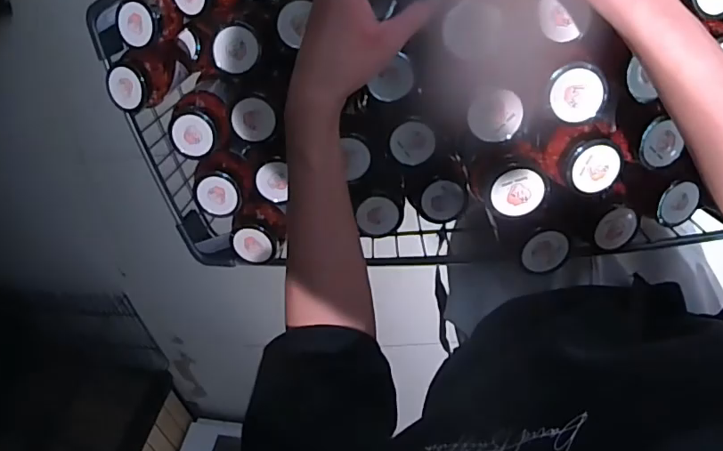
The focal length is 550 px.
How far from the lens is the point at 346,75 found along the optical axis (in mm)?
383

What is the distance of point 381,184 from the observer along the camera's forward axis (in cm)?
60.8

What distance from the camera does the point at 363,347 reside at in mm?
433

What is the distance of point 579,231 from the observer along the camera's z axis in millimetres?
480

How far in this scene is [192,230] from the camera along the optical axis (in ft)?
2.38

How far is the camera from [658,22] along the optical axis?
0.857 ft

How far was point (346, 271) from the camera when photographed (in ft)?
1.43

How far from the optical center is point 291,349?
430 mm

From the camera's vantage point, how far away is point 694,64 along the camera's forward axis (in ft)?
0.83

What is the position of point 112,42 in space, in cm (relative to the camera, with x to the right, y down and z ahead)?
(-31.0, -19.6, 58.9)
